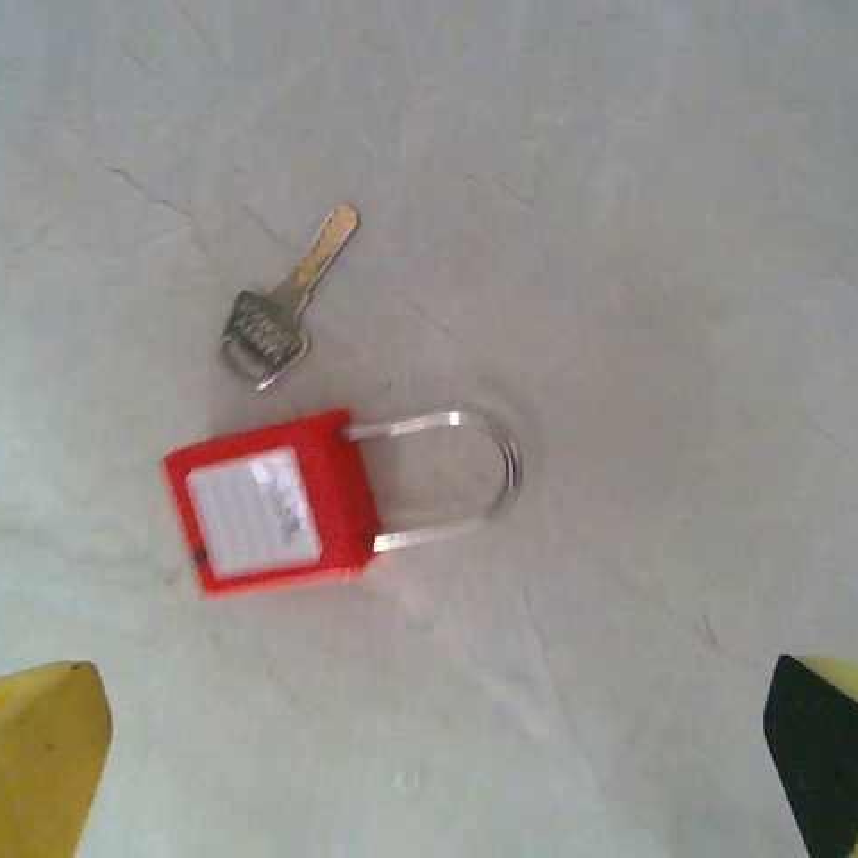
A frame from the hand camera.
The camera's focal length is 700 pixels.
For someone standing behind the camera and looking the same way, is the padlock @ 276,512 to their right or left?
left

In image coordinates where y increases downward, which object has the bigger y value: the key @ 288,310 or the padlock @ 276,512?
the padlock

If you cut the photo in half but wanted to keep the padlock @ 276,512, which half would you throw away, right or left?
right

